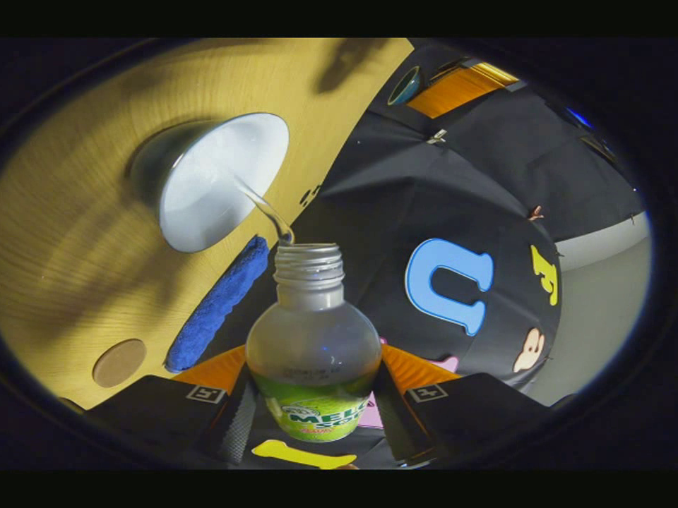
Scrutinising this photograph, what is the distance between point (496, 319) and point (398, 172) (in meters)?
0.60

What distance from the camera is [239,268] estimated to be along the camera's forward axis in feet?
1.09

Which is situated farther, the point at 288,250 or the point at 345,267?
the point at 345,267

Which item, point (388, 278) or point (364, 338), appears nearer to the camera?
point (364, 338)

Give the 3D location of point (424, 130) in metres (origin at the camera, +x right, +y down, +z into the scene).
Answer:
(0.274, -0.429, 0.551)

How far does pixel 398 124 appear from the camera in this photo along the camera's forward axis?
56.9 cm

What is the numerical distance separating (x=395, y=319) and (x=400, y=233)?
26.7cm

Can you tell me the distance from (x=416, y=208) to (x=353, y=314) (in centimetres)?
56.6

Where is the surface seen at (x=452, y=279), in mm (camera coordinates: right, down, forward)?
(325, 80, 572)

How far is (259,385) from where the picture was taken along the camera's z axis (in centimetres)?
8.9

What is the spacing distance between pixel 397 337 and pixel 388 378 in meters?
0.47

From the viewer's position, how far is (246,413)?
0.07 metres

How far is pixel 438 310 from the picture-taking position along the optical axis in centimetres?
54.4

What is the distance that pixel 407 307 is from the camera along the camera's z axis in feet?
1.78

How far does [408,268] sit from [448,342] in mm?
273

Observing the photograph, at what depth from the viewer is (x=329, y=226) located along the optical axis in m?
0.62

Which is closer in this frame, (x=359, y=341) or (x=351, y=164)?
(x=359, y=341)

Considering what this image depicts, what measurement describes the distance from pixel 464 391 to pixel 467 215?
24.42 inches

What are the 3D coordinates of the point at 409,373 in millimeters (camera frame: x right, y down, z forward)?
(37, 66, 91)

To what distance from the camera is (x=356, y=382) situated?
8.4 cm

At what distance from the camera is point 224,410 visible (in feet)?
0.18
